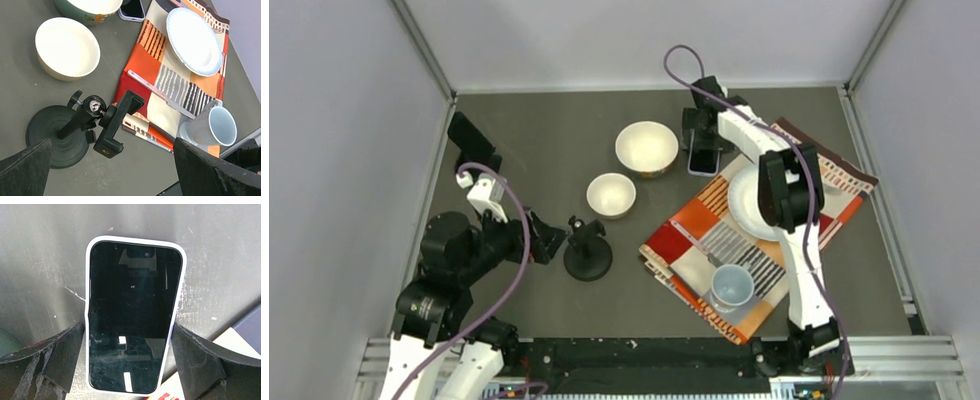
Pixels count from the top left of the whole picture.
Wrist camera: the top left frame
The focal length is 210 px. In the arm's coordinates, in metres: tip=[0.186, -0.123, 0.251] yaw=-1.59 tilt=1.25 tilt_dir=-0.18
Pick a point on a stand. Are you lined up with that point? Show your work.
Stand: pixel (76, 125)
Spot straight below the gripper: (50, 171)
Gap right in the image ≈ 0.007 m
Gap up in the image ≈ 0.049 m
Image right, in the arm's axes = (cos(yaw), sin(yaw)) = (cos(-1.59), sin(-1.59)) = (-0.019, -1.000)
Image up, in the arm's axes = (-sin(yaw), cos(yaw)) = (1.000, -0.019)
Move = gap right × image right + gap up × image up = 0.007 × (-0.019, -1.000) + 0.049 × (1.000, -0.019) = (0.049, -0.008) m
Target = tip + move = (0.186, -0.123) + (0.049, -0.008) = (0.235, -0.131) m
Distance to move = √(0.049² + (-0.008)²) = 0.050 m
Lined up (within 0.02 m)? 0.050 ≥ 0.02, so no
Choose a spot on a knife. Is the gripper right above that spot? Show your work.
Knife: pixel (161, 94)
Spot straight below the gripper: (50, 171)
Gap right in the image ≈ 0.243 m
Gap up in the image ≈ 0.191 m
Image right, in the arm's axes = (cos(yaw), sin(yaw)) = (cos(-1.59), sin(-1.59)) = (-0.019, -1.000)
Image up, in the arm's axes = (-sin(yaw), cos(yaw)) = (1.000, -0.019)
Move = gap right × image right + gap up × image up = 0.243 × (-0.019, -1.000) + 0.191 × (1.000, -0.019) = (0.186, -0.247) m
Target = tip + move = (0.186, -0.123) + (0.186, -0.247) = (0.372, -0.370) m
Distance to move = √(0.186² + (-0.247)²) = 0.309 m
Lined up (within 0.02 m)? 0.309 ≥ 0.02, so no
